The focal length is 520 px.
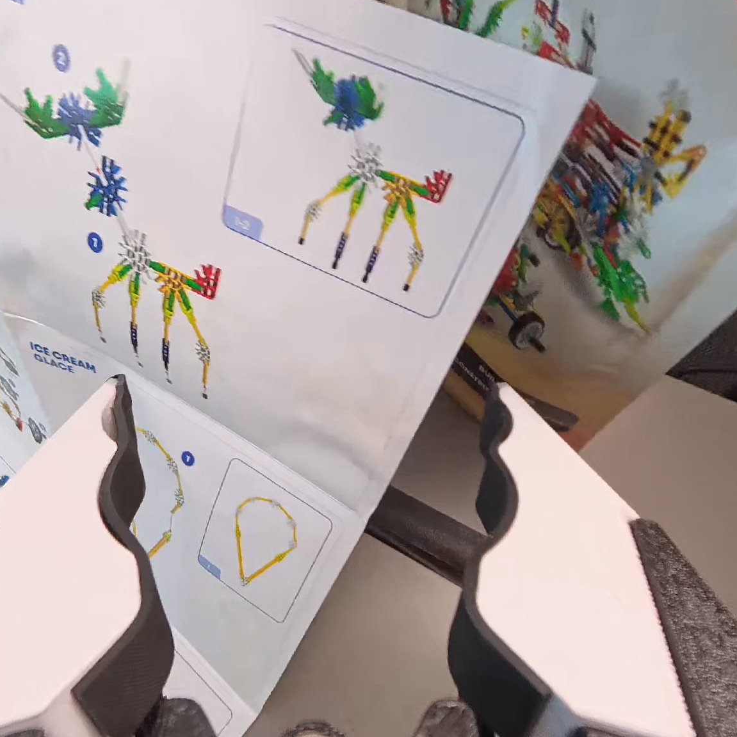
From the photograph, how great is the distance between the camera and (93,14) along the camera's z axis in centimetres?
15.2

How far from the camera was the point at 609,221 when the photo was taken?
162mm

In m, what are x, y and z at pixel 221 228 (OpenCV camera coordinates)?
(-0.047, -0.042, 0.161)

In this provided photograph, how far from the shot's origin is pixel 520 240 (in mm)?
197

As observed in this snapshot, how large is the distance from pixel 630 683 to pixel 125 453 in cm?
9.0

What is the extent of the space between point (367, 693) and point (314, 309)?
205mm

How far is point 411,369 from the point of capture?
0.160m

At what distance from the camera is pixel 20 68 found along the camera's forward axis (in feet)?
0.538

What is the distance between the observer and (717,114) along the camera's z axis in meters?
0.123

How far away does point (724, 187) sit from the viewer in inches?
5.12

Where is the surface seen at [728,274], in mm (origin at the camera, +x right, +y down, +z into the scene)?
(85, -21, 140)

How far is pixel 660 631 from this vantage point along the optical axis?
2.77 inches

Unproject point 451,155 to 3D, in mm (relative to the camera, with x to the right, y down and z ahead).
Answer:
(19, -51, 138)

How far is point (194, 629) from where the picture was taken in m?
0.251
